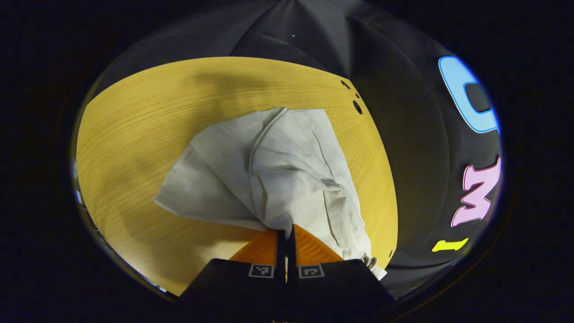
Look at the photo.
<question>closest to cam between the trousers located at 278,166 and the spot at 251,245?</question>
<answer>The spot at 251,245.</answer>
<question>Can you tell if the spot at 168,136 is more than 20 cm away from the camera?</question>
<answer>No.</answer>
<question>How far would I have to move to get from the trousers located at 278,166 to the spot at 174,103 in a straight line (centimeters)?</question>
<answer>14.2 cm.</answer>
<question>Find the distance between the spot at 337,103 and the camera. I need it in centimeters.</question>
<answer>30.7 cm.</answer>
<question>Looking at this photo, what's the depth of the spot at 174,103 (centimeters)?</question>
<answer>10.6 cm.</answer>
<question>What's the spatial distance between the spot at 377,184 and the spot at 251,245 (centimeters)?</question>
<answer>37.6 cm.</answer>
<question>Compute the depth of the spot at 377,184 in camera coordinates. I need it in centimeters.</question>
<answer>34.1 cm.</answer>
